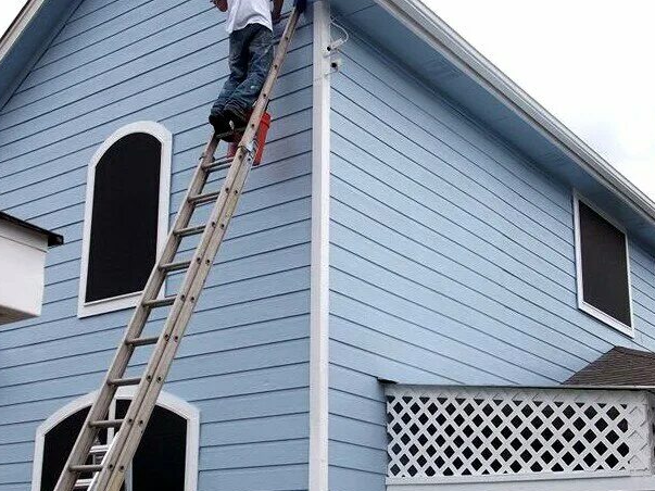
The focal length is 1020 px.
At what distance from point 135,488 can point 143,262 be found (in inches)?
73.2

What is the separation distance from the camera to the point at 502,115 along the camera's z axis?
9817 mm

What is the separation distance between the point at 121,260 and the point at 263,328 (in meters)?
1.82

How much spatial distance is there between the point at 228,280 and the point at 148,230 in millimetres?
1140

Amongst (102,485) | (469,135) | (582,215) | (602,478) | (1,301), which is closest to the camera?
(1,301)

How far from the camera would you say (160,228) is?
333 inches

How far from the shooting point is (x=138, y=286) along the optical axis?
8.46 metres

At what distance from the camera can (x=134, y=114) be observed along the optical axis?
916cm

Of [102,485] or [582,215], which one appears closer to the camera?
[102,485]

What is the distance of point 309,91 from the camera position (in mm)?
7816

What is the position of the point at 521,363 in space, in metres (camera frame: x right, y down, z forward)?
(1.88, 1.14, 9.87)

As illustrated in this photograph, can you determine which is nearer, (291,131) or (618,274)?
(291,131)

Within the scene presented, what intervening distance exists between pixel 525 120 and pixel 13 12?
513 centimetres

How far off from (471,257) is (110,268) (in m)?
3.25

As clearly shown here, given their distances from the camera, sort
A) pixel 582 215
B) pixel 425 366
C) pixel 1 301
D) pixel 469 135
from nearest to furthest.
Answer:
1. pixel 1 301
2. pixel 425 366
3. pixel 469 135
4. pixel 582 215

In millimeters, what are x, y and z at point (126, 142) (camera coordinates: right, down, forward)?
(-1799, -919, 9105)

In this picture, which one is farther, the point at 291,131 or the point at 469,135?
the point at 469,135

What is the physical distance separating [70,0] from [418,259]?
443cm

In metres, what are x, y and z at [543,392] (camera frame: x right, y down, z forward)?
(1.54, 1.05, 7.28)

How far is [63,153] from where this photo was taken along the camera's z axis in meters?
9.64

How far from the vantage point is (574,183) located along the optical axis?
457 inches

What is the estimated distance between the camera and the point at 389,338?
7.90 metres

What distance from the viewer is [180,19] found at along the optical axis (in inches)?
358
